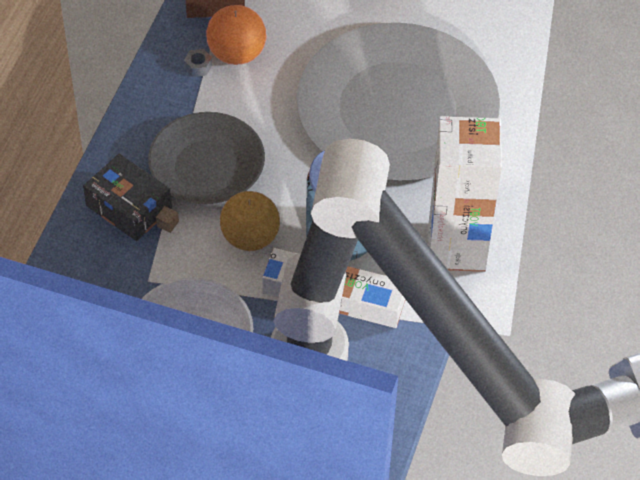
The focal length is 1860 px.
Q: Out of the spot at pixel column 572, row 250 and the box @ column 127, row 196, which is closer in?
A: box @ column 127, row 196
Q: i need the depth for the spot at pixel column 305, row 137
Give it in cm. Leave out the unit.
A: 240
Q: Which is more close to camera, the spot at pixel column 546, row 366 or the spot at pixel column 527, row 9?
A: spot at pixel column 527, row 9
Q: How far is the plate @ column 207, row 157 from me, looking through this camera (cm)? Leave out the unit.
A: 237
